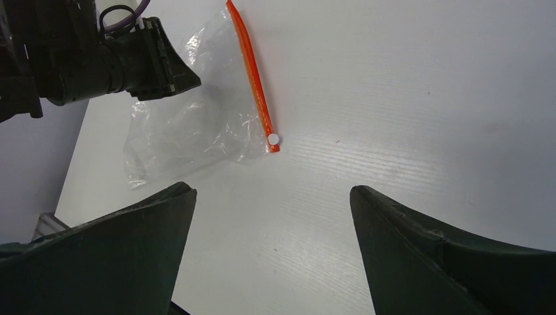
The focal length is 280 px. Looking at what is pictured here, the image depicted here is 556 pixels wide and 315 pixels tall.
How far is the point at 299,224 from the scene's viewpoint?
0.368 metres

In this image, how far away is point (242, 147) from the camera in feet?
1.418

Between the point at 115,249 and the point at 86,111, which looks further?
the point at 86,111

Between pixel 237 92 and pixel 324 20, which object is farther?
pixel 237 92

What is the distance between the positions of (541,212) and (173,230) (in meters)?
0.322

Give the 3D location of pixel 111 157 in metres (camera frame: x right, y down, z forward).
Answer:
(-0.342, 0.002, 0.586)

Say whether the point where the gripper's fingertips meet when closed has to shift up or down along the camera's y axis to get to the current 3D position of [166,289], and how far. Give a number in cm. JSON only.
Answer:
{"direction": "down", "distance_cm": 3.5}

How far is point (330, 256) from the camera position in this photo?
34.2 cm

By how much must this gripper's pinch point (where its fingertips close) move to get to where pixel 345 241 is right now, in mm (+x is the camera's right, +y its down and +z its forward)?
(86, 83, 188)

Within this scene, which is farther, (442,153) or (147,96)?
(147,96)

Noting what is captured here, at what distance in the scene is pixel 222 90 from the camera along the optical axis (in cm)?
47.0

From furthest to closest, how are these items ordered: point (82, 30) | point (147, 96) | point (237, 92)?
point (237, 92)
point (147, 96)
point (82, 30)

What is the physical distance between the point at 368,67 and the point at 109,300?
1.189ft

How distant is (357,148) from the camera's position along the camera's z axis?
0.349 meters

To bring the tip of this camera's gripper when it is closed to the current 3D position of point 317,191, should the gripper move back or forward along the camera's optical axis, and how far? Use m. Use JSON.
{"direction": "forward", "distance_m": 0.215}

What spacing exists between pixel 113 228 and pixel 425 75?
1.145 feet

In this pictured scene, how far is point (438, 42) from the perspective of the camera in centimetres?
32.5

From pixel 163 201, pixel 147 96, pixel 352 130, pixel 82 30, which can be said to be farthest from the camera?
pixel 147 96

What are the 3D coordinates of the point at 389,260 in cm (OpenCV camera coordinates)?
(4.0, 3.7, 9.9)

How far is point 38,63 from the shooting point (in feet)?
0.863

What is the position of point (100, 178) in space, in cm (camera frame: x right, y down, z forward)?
(-36.9, 4.8, 59.2)

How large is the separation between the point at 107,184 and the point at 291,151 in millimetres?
419

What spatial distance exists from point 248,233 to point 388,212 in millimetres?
324

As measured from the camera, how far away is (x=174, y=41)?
1.810ft

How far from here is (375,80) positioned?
13.91 inches

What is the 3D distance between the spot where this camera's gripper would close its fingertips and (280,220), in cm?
24.3

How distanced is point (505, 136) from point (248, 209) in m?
0.313
